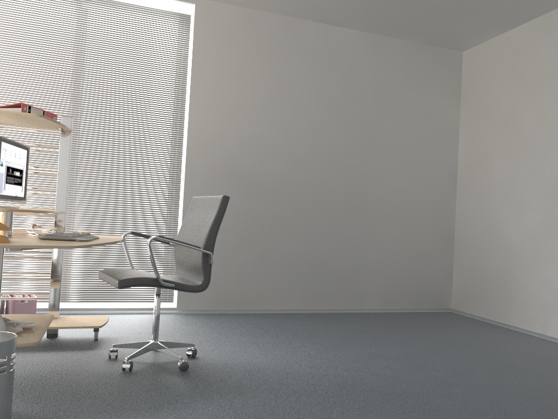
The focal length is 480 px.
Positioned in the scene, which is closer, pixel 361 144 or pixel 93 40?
pixel 93 40

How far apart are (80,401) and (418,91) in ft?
15.0

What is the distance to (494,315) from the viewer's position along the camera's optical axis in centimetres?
490

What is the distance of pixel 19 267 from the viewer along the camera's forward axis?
4.16 m

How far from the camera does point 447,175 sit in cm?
551

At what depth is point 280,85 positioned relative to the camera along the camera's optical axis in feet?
16.0

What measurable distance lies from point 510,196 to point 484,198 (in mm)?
363

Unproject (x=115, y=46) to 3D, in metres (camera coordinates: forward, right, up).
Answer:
(4.42, -1.49, 1.49)

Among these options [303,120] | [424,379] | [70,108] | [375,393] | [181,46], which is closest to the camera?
[375,393]

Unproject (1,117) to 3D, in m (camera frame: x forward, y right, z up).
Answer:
(3.02, -1.74, 0.58)

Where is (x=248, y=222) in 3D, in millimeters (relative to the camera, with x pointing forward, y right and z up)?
(4751, -297, -131)

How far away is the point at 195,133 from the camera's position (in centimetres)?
459

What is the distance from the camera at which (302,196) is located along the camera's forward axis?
4.93 meters

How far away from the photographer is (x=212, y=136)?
183 inches

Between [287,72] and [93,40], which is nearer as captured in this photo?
[93,40]

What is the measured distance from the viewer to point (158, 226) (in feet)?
14.9

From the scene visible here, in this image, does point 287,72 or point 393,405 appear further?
point 287,72

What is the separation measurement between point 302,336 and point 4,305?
2442 millimetres

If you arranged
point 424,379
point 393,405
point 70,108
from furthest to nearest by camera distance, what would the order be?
point 70,108 > point 424,379 > point 393,405

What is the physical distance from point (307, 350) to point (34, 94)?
10.4ft

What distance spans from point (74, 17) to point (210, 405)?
3.64 metres

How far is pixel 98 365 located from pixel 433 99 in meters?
4.41

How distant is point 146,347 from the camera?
2.92 metres
